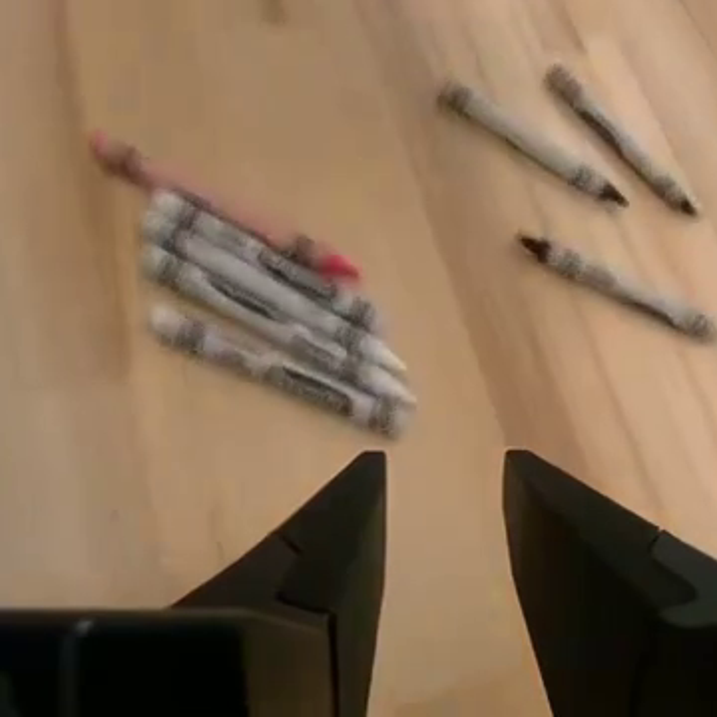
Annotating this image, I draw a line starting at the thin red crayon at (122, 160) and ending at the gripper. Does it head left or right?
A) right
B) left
A
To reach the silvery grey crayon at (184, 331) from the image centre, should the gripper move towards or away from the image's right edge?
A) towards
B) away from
B
